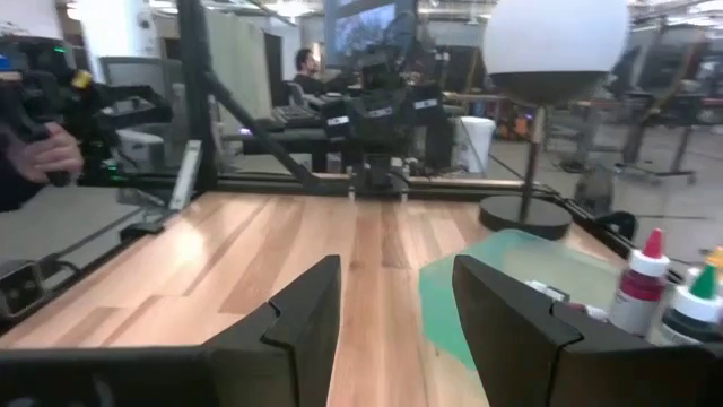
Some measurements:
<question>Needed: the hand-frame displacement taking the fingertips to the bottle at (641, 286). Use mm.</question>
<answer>241 millimeters to the right, 128 millimeters down, 186 millimeters forward</answer>
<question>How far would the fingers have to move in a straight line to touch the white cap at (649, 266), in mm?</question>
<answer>326 millimeters</answer>
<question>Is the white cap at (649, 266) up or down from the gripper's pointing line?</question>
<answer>down</answer>
